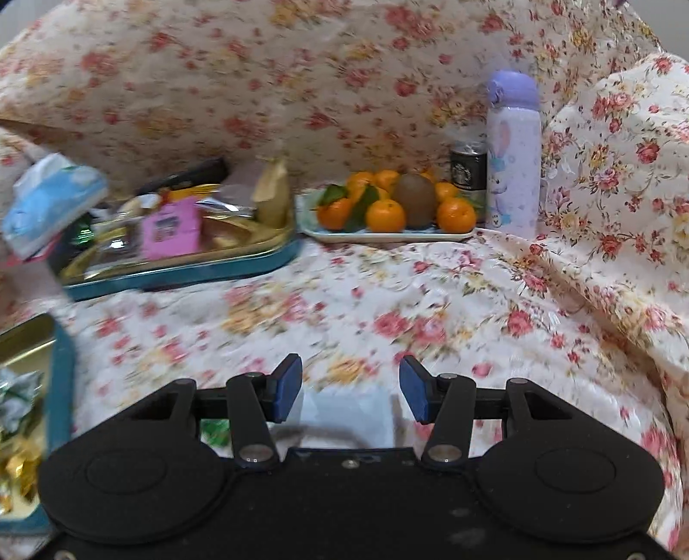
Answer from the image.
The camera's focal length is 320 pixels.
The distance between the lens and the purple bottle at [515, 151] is 28.0 centimeters.
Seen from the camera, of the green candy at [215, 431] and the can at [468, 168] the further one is the can.
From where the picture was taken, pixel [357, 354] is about 22.0 centimeters away.
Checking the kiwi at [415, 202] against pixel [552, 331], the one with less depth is pixel [552, 331].
